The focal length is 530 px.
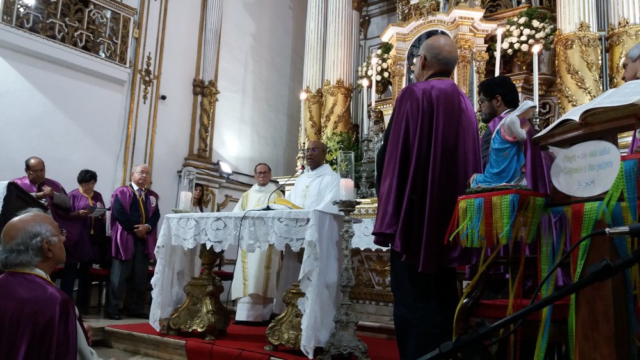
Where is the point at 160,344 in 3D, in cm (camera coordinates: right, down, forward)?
(-118, 122, 392)

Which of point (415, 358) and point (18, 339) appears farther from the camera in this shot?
point (415, 358)

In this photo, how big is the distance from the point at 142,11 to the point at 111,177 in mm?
2407

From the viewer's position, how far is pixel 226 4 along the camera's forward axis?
8.76 meters

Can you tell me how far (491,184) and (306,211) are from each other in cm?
150

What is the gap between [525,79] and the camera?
21.2 feet

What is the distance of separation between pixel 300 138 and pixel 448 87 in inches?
208

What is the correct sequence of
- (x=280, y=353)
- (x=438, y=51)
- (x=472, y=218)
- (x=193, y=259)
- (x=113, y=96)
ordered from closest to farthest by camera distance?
1. (x=472, y=218)
2. (x=438, y=51)
3. (x=280, y=353)
4. (x=193, y=259)
5. (x=113, y=96)

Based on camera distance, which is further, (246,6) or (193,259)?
(246,6)

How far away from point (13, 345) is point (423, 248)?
62.5 inches

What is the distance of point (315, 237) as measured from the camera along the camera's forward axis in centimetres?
333

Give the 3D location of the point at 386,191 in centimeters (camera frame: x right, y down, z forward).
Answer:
(31, 5, 242)

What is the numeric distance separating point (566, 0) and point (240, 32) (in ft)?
16.8

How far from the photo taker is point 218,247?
12.6 feet

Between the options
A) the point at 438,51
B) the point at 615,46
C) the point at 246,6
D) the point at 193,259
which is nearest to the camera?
the point at 438,51

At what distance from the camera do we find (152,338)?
3.98 metres

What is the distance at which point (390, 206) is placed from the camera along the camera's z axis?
2375 millimetres

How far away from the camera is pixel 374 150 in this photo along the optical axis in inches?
271

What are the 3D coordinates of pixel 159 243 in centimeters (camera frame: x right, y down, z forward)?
(-128, 50, 418)

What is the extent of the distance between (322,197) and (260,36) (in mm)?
5292

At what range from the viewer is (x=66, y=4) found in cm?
665

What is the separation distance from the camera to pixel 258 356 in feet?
11.0

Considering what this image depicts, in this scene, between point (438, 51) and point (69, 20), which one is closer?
point (438, 51)
